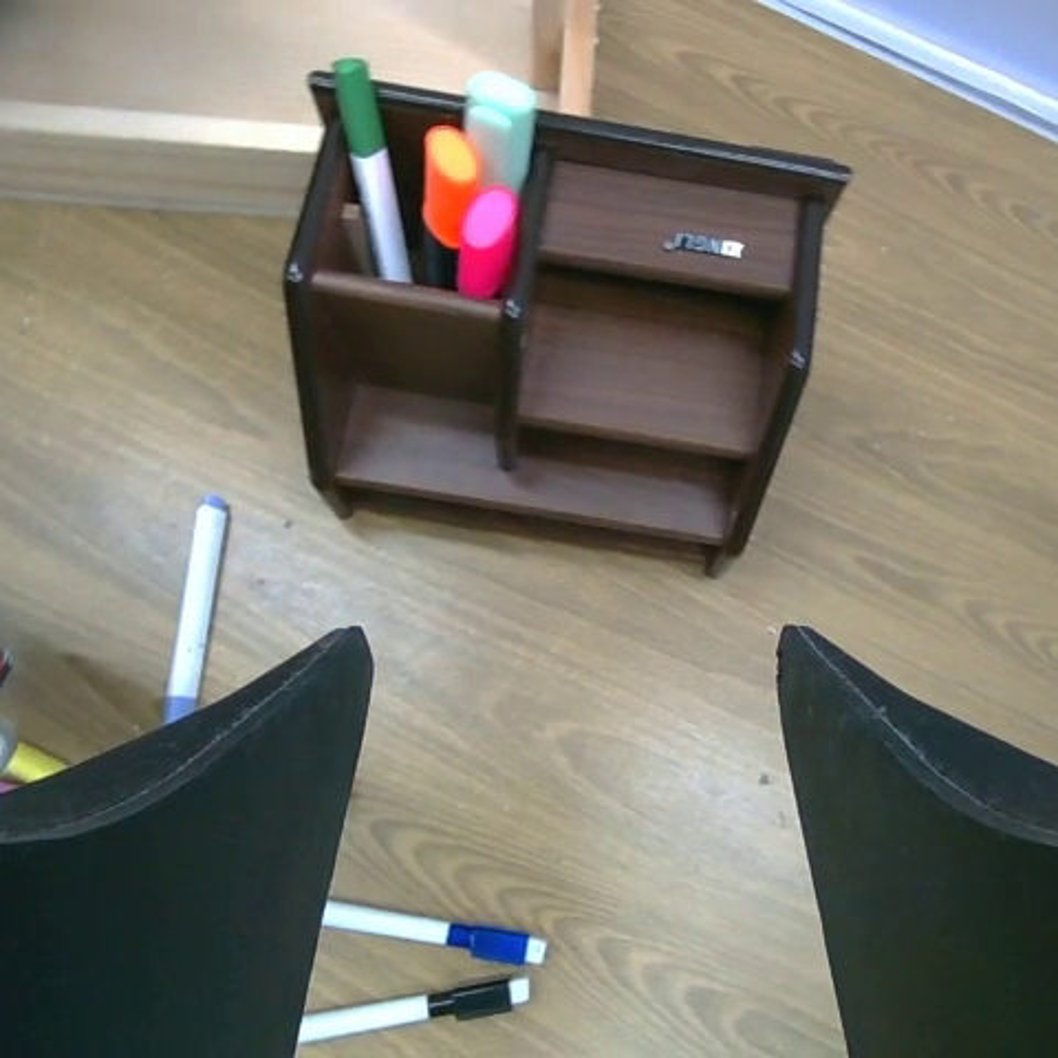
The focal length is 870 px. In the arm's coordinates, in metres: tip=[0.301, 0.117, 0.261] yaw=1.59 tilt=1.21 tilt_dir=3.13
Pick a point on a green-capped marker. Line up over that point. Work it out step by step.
Green-capped marker: pixel (358, 98)
Spot straight below the gripper: (549, 764)
Offset right in the image ~ -0.071 m
Offset up in the image ~ 0.212 m
Image right, in the arm's axes = (cos(yaw), sin(yaw)) = (cos(1.59), sin(1.59)) = (-0.019, 1.000)
Image up, in the arm's axes = (-sin(yaw), cos(yaw)) = (-1.000, -0.019)
Move = offset right * image right + offset up * image up = -0.071 * (-0.019, 1.000) + 0.212 * (-1.000, -0.019) = (-0.211, -0.075) m
Target = tip + move = (0.301, 0.117) + (-0.211, -0.075) = (0.090, 0.042) m
Distance to move = sqrt((-0.211)**2 + (-0.075)**2) = 0.224 m
Already lined up (within 0.02 m)? 0.224 >= 0.02, so no
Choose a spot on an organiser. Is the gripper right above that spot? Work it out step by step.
Organiser: pixel (622, 395)
Spot straight below the gripper: (549, 764)
Offset right in the image ~ 0.026 m
Offset up in the image ~ 0.135 m
Image right, in the arm's axes = (cos(yaw), sin(yaw)) = (cos(1.59), sin(1.59)) = (-0.019, 1.000)
Image up, in the arm's axes = (-sin(yaw), cos(yaw)) = (-1.000, -0.019)
Move = offset right * image right + offset up * image up = 0.026 * (-0.019, 1.000) + 0.135 * (-1.000, -0.019) = (-0.135, 0.023) m
Target = tip + move = (0.301, 0.117) + (-0.135, 0.023) = (0.166, 0.140) m
Distance to move = sqrt((-0.135)**2 + 0.023**2) = 0.137 m
Lined up (within 0.02 m)? 0.137 >= 0.02, so no
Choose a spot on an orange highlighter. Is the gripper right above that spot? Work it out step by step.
Orange highlighter: pixel (450, 159)
Spot straight below the gripper: (549, 764)
Offset right in the image ~ -0.037 m
Offset up in the image ~ 0.185 m
Image right, in the arm's axes = (cos(yaw), sin(yaw)) = (cos(1.59), sin(1.59)) = (-0.019, 1.000)
Image up, in the arm's axes = (-sin(yaw), cos(yaw)) = (-1.000, -0.019)
Move = offset right * image right + offset up * image up = -0.037 * (-0.019, 1.000) + 0.185 * (-1.000, -0.019) = (-0.184, -0.041) m
Target = tip + move = (0.301, 0.117) + (-0.184, -0.041) = (0.117, 0.076) m
Distance to move = sqrt((-0.184)**2 + (-0.041)**2) = 0.189 m
Lined up (within 0.02 m)? 0.189 >= 0.02, so no
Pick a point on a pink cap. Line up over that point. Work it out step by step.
Pink cap: pixel (490, 225)
Spot straight below the gripper: (549, 764)
Offset right in the image ~ -0.024 m
Offset up in the image ~ 0.159 m
Image right, in the arm's axes = (cos(yaw), sin(yaw)) = (cos(1.59), sin(1.59)) = (-0.019, 1.000)
Image up, in the arm's axes = (-sin(yaw), cos(yaw)) = (-1.000, -0.019)
Move = offset right * image right + offset up * image up = -0.024 * (-0.019, 1.000) + 0.159 * (-1.000, -0.019) = (-0.159, -0.027) m
Target = tip + move = (0.301, 0.117) + (-0.159, -0.027) = (0.142, 0.090) m
Distance to move = sqrt((-0.159)**2 + (-0.027)**2) = 0.161 m
Already lined up (within 0.02 m)? 0.161 >= 0.02, so no
